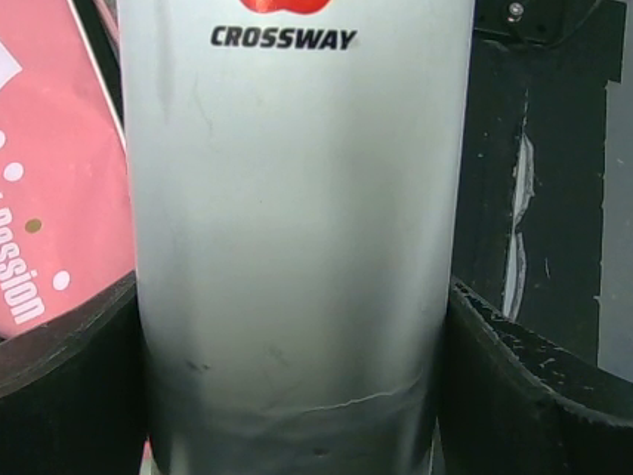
what depth is the spot at column 98, row 376 at
I need it in mm. A rough figure will do. Measured from the camera, the spot at column 98, row 376 is 98 millimetres away.
what depth is the spot at column 327, row 375 at
I need it in mm. A rough figure will do. Measured from the camera, the spot at column 327, row 375 is 97 millimetres away.
what depth is the spot at column 42, row 2 at
I need it in mm. A rough figure will do. Measured from the camera, the spot at column 42, row 2 is 354 millimetres away.
